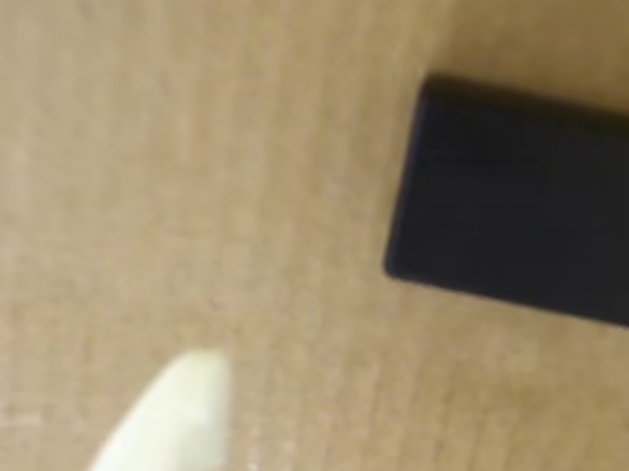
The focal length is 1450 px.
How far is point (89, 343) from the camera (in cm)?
16.5
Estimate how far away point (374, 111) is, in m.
0.156
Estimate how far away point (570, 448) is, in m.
0.175
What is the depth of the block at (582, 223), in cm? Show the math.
Real size ≈ 2.1 cm
Edge pixels: (563, 314), (606, 113)
Size in the image = √((606 − 563)² + (314 − 113)²) = 206 px
Distance = focal length × real size / size in the image = 1450 × 2.1 / 206 = 14.8 cm
